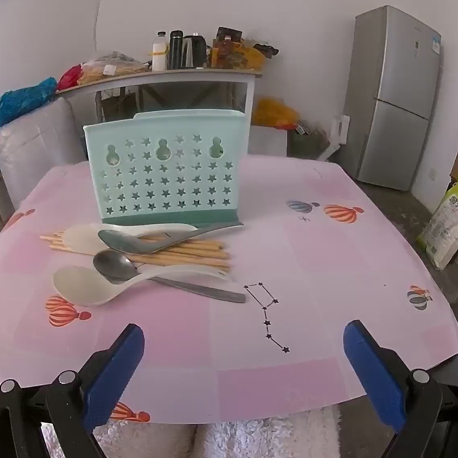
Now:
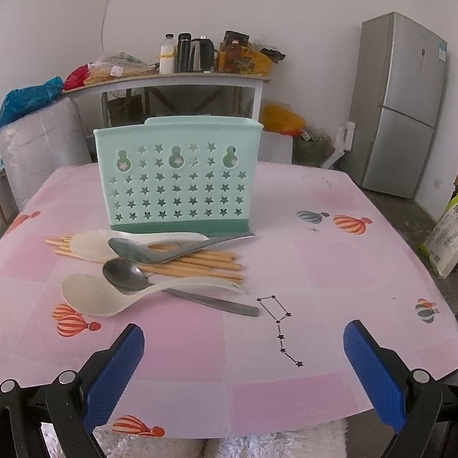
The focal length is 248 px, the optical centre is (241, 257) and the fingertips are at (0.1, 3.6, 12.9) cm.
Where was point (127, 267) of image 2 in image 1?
[116, 258]
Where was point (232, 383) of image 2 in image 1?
[219, 369]
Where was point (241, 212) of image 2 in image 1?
[229, 202]
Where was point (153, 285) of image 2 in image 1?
[141, 273]
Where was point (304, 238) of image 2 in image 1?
[293, 227]
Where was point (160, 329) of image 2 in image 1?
[149, 317]
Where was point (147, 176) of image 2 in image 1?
[136, 169]
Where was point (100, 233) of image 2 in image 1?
[91, 226]
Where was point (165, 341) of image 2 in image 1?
[154, 329]
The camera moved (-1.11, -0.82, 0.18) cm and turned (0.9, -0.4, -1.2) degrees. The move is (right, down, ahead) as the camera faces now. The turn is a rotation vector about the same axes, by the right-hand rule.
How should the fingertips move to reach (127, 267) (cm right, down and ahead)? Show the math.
Match in image 1: (116, 258)
Lens distortion: too large to triangulate
Estimated depth: about 23.5 cm
Right of the camera: about -11.8 cm
Down from the camera: about 1.0 cm
Offset = (right, down, depth) - fingertips = (-11.8, 1.0, 23.5) - (0.1, 3.6, 12.9) = (-11.9, -2.6, 10.6) cm
Between the fingers? no
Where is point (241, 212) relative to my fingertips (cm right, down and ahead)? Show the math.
Match in image 1: (229, 202)
Lens distortion: small
With the camera's turn undone = (229, 202) rotated by (-0.9, 0.4, 1.2) degrees = (232, 206)
Disparity in x = 232 - 241 = -9 px, too small to triangulate
Estimated depth: about 29.9 cm
Right of the camera: about 0.0 cm
Down from the camera: about -5.6 cm
Offset = (right, down, depth) - fingertips = (0.0, -5.6, 29.9) - (0.1, 3.6, 12.9) = (-0.1, -9.2, 17.0) cm
Between the fingers? no
